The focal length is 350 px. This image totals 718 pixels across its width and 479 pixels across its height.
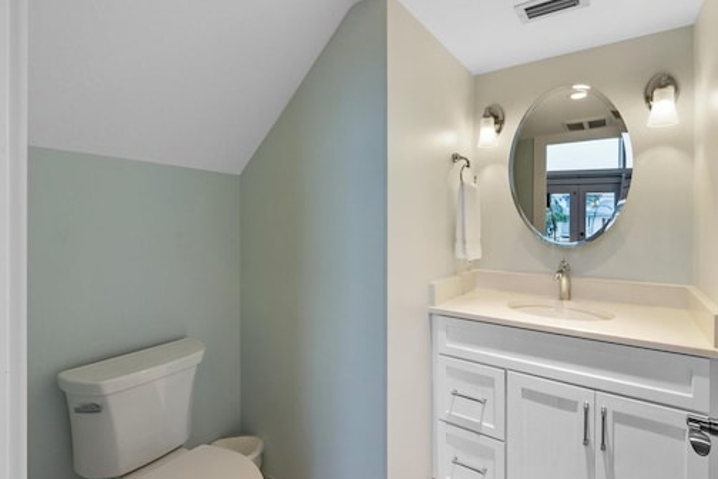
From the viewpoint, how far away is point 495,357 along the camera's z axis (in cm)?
142

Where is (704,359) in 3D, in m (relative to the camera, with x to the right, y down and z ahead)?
(1.09, 0.38, 1.02)

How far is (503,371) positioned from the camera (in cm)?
140

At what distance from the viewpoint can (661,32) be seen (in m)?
1.45

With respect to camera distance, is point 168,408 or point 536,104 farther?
point 536,104

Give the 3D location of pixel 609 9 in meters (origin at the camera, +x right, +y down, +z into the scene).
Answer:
(1.05, -0.96, 1.32)

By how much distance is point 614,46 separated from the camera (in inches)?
61.9

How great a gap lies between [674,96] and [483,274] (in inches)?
48.5

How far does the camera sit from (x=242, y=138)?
1.68 metres

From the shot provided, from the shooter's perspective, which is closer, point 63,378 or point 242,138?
point 63,378

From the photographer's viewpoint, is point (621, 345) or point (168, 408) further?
point (168, 408)

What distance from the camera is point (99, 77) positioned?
1.22 metres

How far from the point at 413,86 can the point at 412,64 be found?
88 mm

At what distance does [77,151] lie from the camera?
4.54ft

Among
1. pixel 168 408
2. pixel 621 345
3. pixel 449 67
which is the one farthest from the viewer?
pixel 449 67

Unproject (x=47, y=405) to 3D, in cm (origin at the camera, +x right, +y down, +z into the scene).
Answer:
(-109, 58, 138)

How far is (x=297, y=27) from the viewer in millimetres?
1379

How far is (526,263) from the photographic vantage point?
6.18 feet

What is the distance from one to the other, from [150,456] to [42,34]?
1.45 m

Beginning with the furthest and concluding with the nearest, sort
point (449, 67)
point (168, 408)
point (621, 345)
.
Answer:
point (449, 67) → point (168, 408) → point (621, 345)

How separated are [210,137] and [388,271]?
100 cm

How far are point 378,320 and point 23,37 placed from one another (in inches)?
44.8

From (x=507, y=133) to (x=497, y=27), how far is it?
1.93 ft
